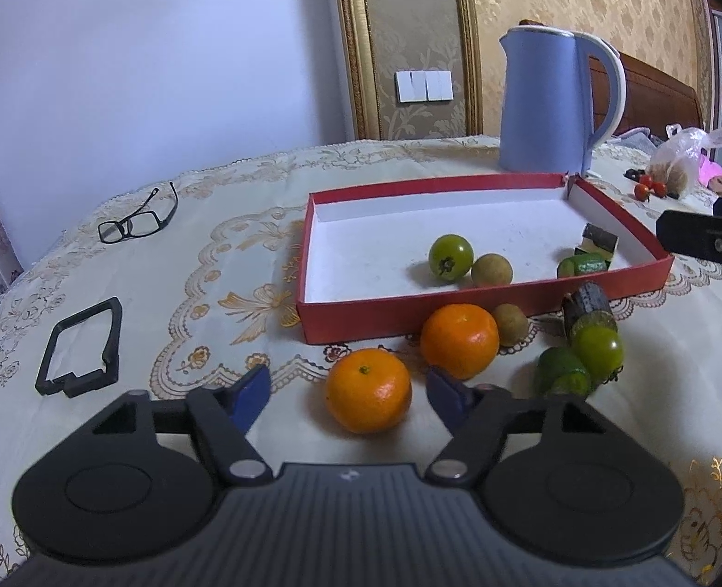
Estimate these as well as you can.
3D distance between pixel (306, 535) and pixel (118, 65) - 1.073m
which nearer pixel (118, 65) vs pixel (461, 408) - Pixel (461, 408)
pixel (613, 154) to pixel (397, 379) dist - 0.757m
